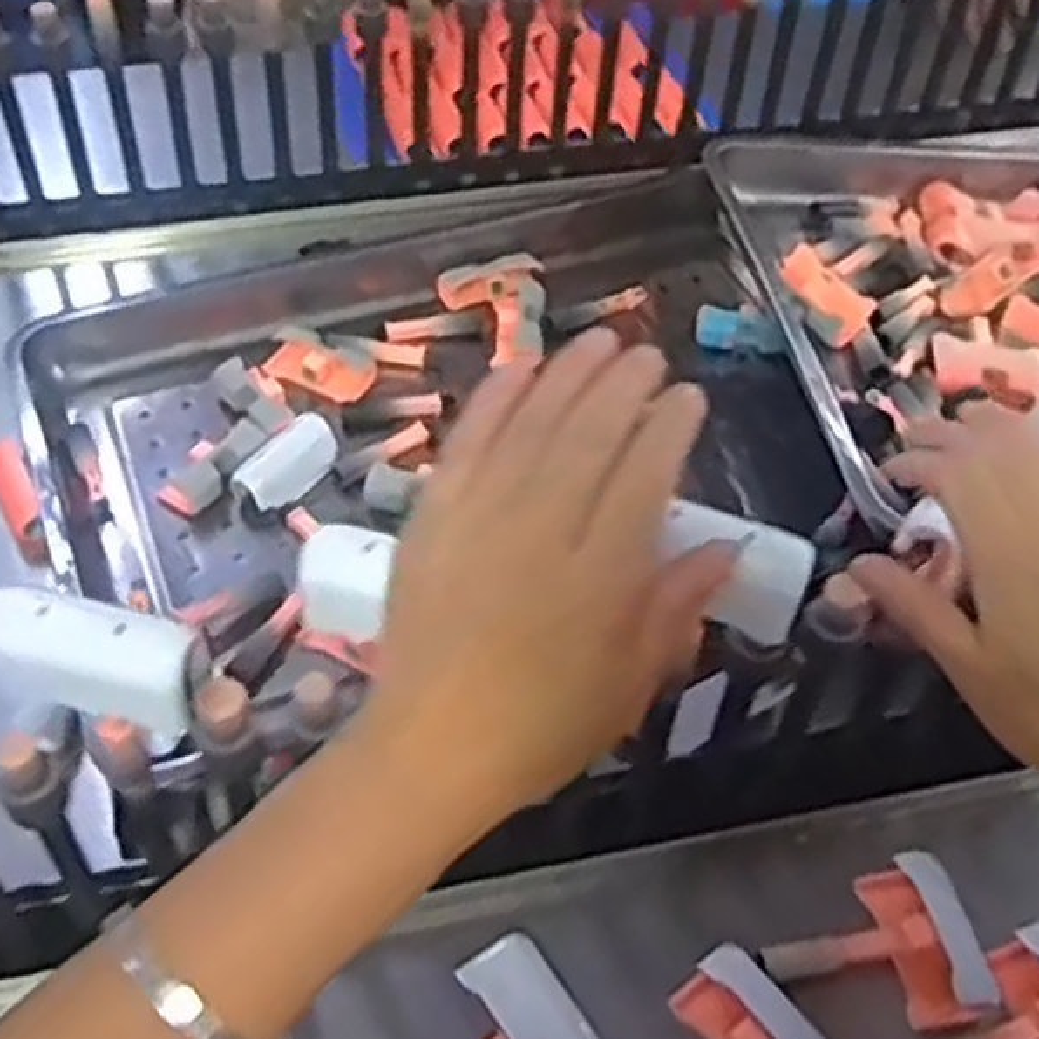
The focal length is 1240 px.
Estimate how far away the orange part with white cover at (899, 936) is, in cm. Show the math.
Endpoints: (769, 975), (952, 882)
True size ~ 9.9 cm
Apparent size = sqrt((952 - 769)**2 + (975 - 882)**2) = 205 px
Depth = focal length * true size / apparent size = 1240 * 9.9 / 205 = 59.9 cm
